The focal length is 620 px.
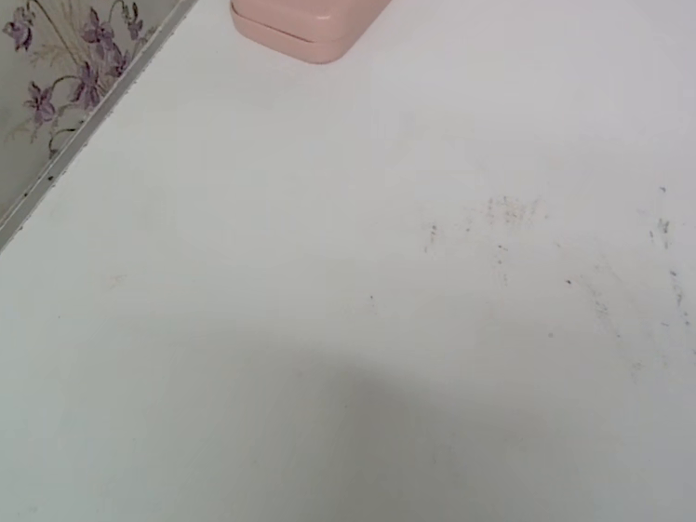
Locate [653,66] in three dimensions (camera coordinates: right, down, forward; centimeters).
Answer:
(15.0, -9.0, 29.5)

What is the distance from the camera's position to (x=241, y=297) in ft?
0.823

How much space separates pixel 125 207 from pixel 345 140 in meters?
0.102

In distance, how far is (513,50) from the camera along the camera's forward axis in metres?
0.311

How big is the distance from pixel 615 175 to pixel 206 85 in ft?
0.661

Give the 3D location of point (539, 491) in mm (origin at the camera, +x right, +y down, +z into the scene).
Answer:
(61, 68, 202)

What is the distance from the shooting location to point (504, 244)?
0.251 m

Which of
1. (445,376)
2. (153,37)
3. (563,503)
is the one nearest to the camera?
(563,503)

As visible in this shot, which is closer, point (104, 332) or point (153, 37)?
point (104, 332)

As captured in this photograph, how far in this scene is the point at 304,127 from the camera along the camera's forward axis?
296 millimetres

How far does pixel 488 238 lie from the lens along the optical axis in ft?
0.832

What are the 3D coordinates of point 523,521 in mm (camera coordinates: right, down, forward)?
(55, 75, 199)

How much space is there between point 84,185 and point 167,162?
38 millimetres

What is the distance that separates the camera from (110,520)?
0.213m

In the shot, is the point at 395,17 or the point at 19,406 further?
the point at 395,17

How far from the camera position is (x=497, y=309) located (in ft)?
0.777

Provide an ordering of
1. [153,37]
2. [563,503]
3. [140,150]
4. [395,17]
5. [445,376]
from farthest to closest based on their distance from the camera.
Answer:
[153,37], [395,17], [140,150], [445,376], [563,503]

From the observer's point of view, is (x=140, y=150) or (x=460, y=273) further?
(x=140, y=150)

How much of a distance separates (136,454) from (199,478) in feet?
0.081

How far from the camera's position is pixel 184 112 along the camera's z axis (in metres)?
0.308

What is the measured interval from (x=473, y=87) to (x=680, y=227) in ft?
0.368

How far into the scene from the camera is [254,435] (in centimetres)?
22.2

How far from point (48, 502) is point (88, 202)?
0.121 meters
